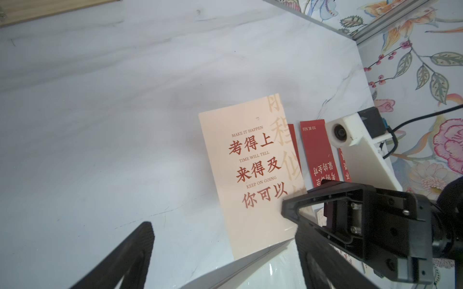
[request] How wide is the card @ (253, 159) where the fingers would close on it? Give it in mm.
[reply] I'd put it at 90 mm.
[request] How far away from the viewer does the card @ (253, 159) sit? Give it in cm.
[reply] Its depth is about 16.7 cm.
